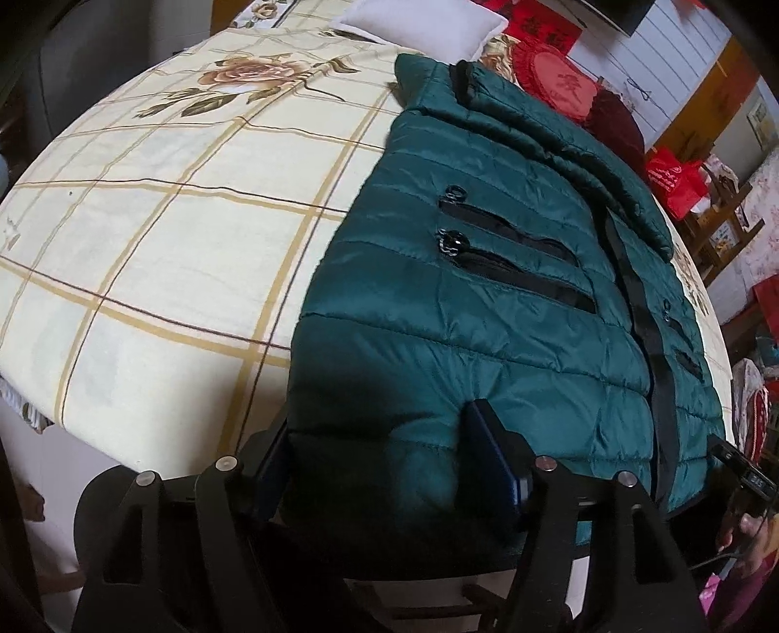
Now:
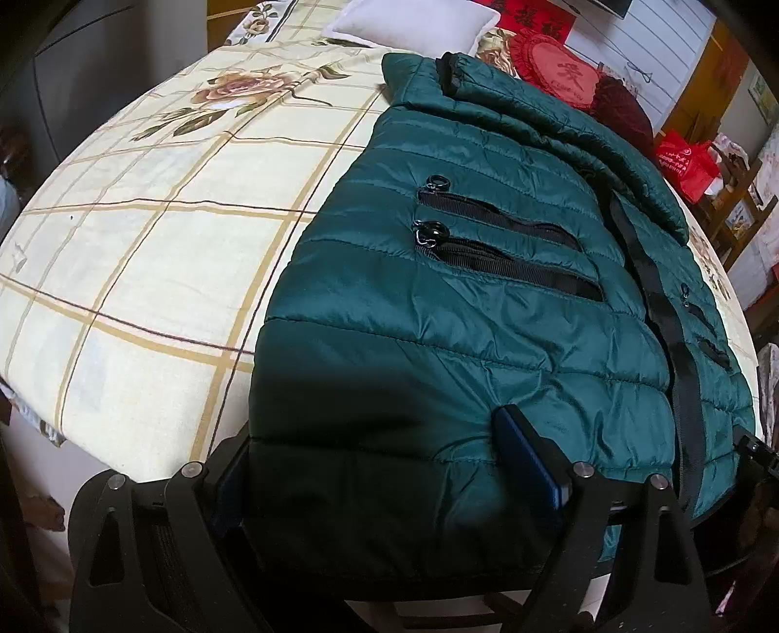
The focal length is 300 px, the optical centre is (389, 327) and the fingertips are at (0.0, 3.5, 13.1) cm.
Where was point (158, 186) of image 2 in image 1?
[169, 168]
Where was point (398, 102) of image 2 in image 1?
[414, 106]
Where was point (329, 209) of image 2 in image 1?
[360, 211]
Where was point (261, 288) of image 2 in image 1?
[286, 283]
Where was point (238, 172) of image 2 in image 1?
[255, 160]
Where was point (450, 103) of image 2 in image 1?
[463, 112]
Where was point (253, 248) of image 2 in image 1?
[277, 241]
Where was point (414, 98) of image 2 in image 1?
[429, 103]
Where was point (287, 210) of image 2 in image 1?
[309, 205]
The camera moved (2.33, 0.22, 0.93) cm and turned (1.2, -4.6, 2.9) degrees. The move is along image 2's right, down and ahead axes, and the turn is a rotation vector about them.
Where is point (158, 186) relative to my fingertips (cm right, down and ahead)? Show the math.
Same point in image 1: (169, 168)
Lens distortion: too large to triangulate
Estimated depth ≈ 16.8 cm
Right of the camera ≈ -18.6 cm
Down from the camera ≈ -11.4 cm
Offset = (right, down, depth) − fingertips = (-18.6, -11.4, 16.8) − (0.0, 3.5, 13.1) = (-18.6, -14.9, 3.7) cm
Between the fingers? no
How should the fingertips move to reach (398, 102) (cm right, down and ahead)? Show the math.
Same point in image 1: (414, 106)
Lens distortion: large, but it mostly cancels out here
Corrected for the turn = (414, 106) rotated by (-1.2, 4.6, -2.9) degrees = (427, 112)
Shift in x = 427 − 398 = 29 px
Pixels from centre = 427 − 389 = 38 px
Depth = (focal length × move right − pixels from centre × move ahead) ÷ shift = (300 × 2.33 − 38 × 0.93) ÷ 29 = (699 − 35.34) ÷ 29 = 663.66 ÷ 29 = 22.9 cm
Right of the camera ≈ 0.9 cm
Down from the camera ≈ -21.6 cm
Offset = (right, down, depth) − fingertips = (0.9, -21.6, 22.9) − (0.0, 3.5, 13.1) = (0.9, -25.1, 9.8) cm
Between the fingers? no
